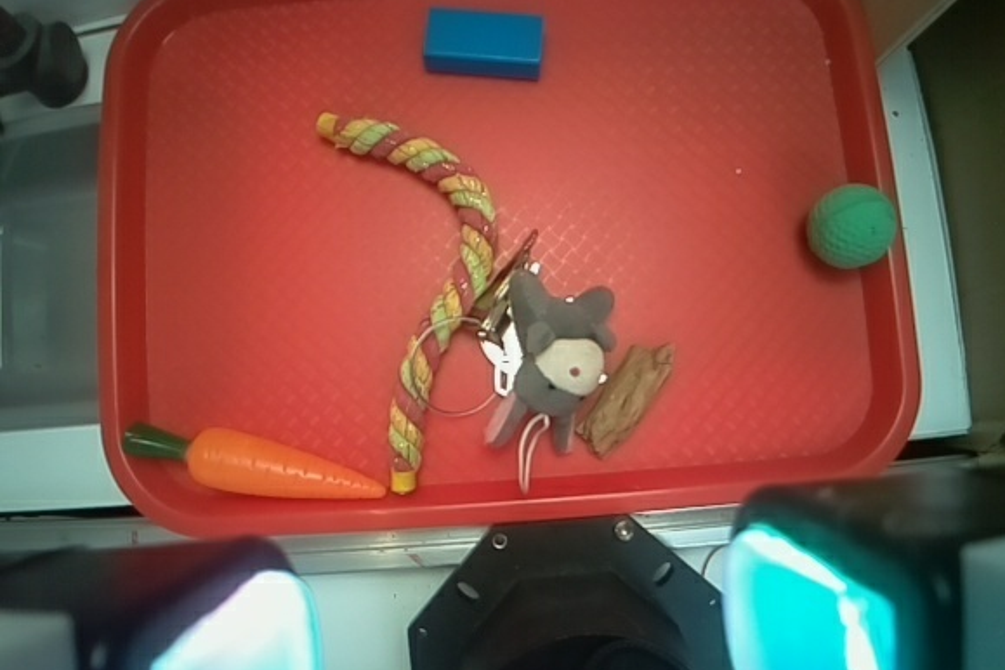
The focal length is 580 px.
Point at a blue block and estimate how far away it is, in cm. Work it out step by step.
Location: (483, 42)
Edge pixels: (424, 39), (543, 48)
Span in pixels = √((543 − 424)² + (48 − 39)²) = 119 px
Actual span ≈ 6.4 cm
Depth = focal length × actual span / span in pixels = 580 × 6.4 / 119 = 31.2 cm
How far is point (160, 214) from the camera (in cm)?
30.3
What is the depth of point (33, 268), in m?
0.314
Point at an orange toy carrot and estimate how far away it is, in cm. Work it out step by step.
Location: (280, 462)
Edge pixels: (124, 441), (384, 489)
Span in pixels = √((384 − 124)² + (489 − 441)²) = 264 px
Actual span ≈ 13.5 cm
Depth = focal length × actual span / span in pixels = 580 × 13.5 / 264 = 29.7 cm
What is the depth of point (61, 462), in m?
0.309
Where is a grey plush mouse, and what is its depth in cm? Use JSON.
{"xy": [552, 360], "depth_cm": 27.4}
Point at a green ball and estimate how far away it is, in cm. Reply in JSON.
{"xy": [851, 228], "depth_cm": 28.3}
